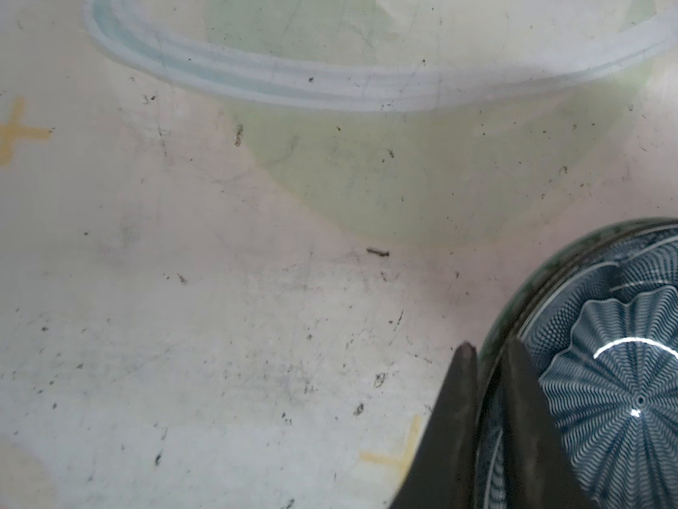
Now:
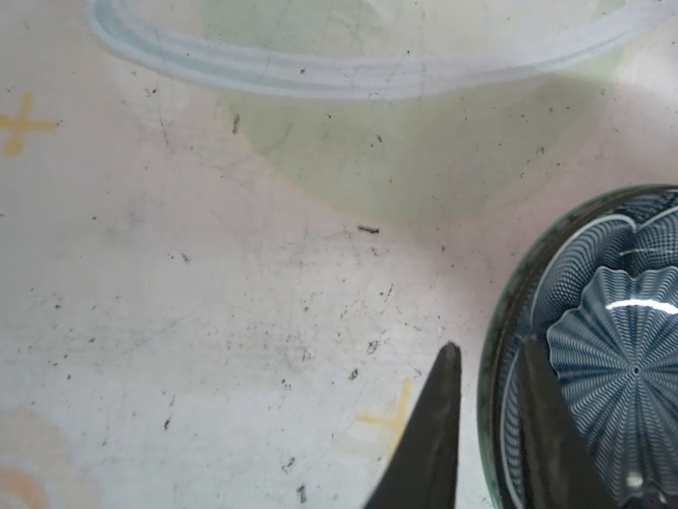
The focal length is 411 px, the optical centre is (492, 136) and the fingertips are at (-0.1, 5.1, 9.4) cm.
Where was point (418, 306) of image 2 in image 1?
[429, 337]
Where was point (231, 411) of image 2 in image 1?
[228, 447]
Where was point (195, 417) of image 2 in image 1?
[188, 452]
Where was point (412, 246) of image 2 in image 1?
[424, 271]
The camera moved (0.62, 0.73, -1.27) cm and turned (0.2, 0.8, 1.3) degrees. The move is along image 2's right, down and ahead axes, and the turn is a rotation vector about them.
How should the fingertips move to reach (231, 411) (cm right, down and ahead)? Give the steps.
Same point in image 1: (228, 447)
Lens distortion: small
Without the rotation = (228, 447) rotated by (-0.2, -0.8, -1.3) degrees = (226, 458)
Shift in y = 458 - 411 = 47 px
Pixels from centre = 458 - 136 = 322 px
Depth = (focal length × move down - pixels from centre × move ahead) / shift = (411 × 0.73 - 322 × (-1.27)) / 47 = (300.03 - (-408.94)) / 47 = 708.97 / 47 = 15.1 cm
Right of the camera ≈ -9.6 cm
Down from the camera ≈ 9.5 cm
Offset = (right, down, depth) - fingertips = (-9.6, 9.5, 15.1) - (-0.1, 5.1, 9.4) = (-9.5, 4.4, 5.7) cm
Between the fingers? no
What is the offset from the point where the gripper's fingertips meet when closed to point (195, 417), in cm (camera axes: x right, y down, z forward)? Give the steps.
Same point in image 1: (188, 452)
Lens distortion: small
Without the rotation = (188, 452) rotated by (-0.2, -0.8, -1.3) degrees = (186, 465)
Shift in y = 465 - 417 = 48 px
Pixels from centre = 465 - 136 = 329 px
Depth = (focal length × move down - pixels from centre × move ahead) / shift = (411 × 0.73 - 329 × (-1.27)) / 48 = (300.03 - (-417.83)) / 48 = 717.86 / 48 = 15.0 cm
Right of the camera ≈ -10.8 cm
Down from the camera ≈ 9.6 cm
Offset = (right, down, depth) - fingertips = (-10.8, 9.6, 15.0) - (-0.1, 5.1, 9.4) = (-10.7, 4.5, 5.6) cm
Between the fingers? no
